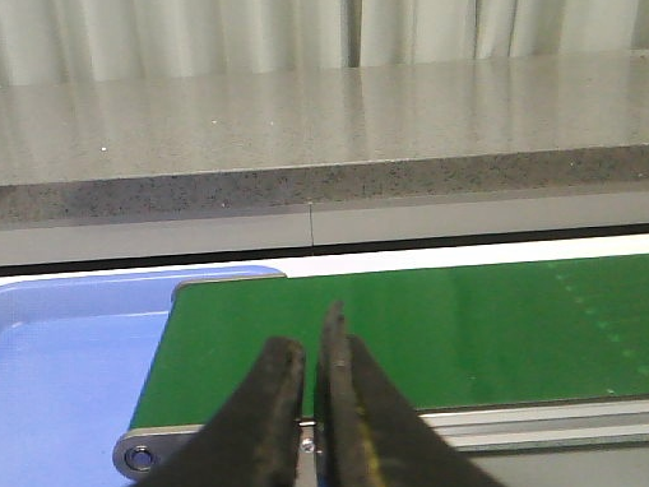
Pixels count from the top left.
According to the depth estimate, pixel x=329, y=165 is 0.592 metres from the camera.
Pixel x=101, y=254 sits 0.627 metres from the camera.
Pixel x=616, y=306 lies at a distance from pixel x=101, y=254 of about 0.470 metres.
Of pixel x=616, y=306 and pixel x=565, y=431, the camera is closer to pixel x=565, y=431.
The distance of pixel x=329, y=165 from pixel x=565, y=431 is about 0.348 metres.
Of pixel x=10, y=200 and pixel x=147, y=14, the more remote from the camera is pixel x=147, y=14.
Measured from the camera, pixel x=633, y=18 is 1.138 metres away.
